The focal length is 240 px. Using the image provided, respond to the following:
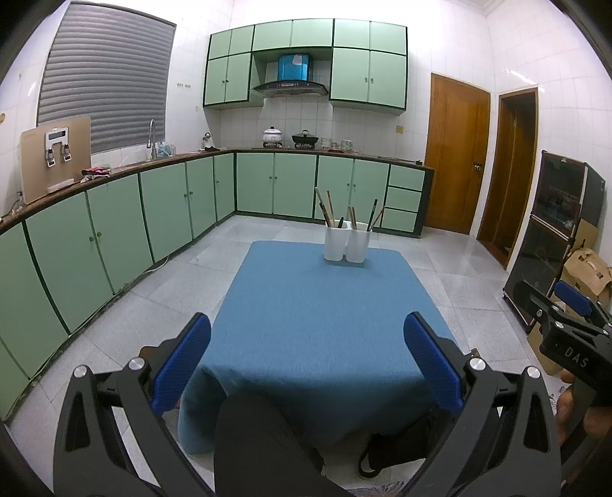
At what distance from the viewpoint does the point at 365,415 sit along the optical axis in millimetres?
410

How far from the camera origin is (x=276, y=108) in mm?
2582

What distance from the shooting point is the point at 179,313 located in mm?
1176

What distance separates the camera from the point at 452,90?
199.5 cm

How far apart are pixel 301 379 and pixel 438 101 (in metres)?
3.14

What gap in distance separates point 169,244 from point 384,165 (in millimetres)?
2091

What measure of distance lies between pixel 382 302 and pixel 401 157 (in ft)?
8.22

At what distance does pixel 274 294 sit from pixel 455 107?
3.09 m

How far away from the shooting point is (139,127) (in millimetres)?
1515

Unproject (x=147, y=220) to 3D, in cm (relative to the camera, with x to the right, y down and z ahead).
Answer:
(-112.1, -21.0, 136.9)

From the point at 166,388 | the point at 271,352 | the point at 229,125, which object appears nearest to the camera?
the point at 166,388

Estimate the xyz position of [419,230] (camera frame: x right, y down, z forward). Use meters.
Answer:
(1.218, -0.221, 2.359)

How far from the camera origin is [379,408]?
403mm

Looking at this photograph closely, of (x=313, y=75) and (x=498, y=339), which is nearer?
(x=498, y=339)

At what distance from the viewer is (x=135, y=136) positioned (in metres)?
1.51

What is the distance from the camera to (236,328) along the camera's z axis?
0.49m

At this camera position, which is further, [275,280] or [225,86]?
[225,86]

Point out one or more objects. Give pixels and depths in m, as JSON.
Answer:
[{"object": "blue cloth", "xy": [318, 317], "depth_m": 0.551}]
